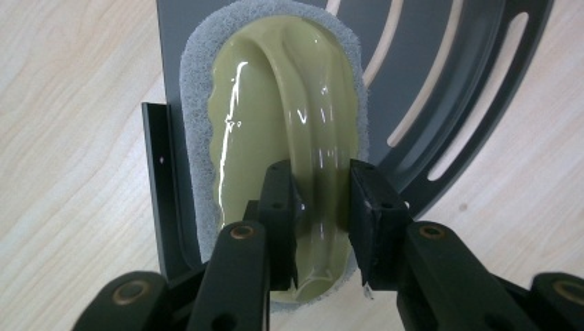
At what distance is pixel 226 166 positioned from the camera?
4.60 inches

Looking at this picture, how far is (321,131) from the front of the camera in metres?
0.098

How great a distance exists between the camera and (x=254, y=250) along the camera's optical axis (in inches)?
2.55

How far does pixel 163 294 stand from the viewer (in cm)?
5.6

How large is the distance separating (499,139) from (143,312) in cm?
24.3

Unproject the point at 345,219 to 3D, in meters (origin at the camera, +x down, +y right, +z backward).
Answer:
(0.019, 0.019, -0.106)

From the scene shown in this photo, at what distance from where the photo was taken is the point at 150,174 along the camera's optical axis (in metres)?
0.158

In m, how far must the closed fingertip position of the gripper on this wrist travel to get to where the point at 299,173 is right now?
0.019

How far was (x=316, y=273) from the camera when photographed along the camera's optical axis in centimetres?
10.8

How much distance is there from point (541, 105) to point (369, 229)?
0.216 metres

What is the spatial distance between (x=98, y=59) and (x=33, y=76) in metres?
0.040

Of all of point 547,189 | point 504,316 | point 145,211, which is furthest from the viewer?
point 547,189

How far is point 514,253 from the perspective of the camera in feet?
0.761

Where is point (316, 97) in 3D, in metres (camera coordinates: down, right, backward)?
(-0.022, 0.008, -0.097)

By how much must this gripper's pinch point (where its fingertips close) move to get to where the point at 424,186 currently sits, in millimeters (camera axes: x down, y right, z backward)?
(6, 76, -79)

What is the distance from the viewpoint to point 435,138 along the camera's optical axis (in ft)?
0.680

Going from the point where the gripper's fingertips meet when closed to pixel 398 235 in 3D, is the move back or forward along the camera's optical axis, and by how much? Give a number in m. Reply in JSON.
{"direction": "back", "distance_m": 0.037}

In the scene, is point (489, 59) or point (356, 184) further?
point (489, 59)

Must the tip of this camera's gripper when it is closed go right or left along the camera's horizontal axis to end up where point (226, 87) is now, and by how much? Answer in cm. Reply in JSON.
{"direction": "left", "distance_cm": 3.3}

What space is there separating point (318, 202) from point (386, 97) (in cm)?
12.8

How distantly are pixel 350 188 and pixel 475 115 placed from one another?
15.6 cm

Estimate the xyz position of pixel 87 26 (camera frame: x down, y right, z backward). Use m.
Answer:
(-0.083, -0.122, -0.177)

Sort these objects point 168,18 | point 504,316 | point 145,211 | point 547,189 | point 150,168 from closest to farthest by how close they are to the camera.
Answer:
point 504,316, point 150,168, point 168,18, point 145,211, point 547,189

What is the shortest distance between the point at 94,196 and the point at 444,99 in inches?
9.59

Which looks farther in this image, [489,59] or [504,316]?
[489,59]

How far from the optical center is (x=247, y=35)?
9.8 centimetres

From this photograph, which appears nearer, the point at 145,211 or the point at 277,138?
the point at 277,138
